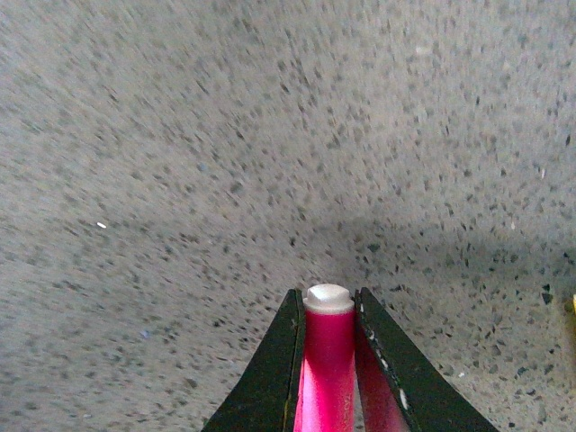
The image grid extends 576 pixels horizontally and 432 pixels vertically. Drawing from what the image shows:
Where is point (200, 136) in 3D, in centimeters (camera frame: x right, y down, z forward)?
(-3.2, -3.1, 13.2)

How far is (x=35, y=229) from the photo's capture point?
14.0 cm

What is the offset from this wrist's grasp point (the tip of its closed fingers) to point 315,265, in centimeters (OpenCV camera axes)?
(0.1, -0.7, 2.0)

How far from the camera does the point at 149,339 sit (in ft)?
0.419

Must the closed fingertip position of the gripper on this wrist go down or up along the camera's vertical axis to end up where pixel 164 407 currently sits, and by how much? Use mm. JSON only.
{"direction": "down", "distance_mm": 43}

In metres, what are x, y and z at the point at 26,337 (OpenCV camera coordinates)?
(-0.100, 0.045, 0.136)

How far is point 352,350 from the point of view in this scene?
8.4cm

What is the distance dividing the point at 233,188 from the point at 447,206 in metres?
0.073

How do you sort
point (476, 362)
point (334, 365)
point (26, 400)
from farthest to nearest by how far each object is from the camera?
point (26, 400) → point (476, 362) → point (334, 365)

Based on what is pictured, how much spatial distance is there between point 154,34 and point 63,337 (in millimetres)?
122

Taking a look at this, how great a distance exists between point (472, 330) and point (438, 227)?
34 mm

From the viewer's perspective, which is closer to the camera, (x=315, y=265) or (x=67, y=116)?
(x=315, y=265)

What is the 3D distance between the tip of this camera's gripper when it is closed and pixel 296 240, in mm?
28

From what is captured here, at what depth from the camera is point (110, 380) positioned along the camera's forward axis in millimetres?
129

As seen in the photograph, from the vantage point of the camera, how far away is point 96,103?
0.141 meters

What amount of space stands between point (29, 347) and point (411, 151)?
15.8 centimetres

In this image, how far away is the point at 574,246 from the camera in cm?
10.9

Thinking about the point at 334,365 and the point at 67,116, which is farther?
the point at 67,116

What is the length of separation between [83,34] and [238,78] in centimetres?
7.0

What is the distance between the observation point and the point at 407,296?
11.5 cm

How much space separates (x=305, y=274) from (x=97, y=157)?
9.2cm

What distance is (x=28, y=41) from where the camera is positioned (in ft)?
0.489

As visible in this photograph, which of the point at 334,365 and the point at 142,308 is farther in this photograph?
the point at 142,308

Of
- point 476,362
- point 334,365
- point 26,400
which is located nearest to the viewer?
point 334,365

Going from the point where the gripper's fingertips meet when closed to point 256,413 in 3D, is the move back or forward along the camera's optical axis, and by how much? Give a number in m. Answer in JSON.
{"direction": "back", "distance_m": 0.042}

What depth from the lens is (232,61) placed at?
0.436 ft

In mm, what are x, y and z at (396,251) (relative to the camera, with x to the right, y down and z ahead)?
(35, 10, 117)
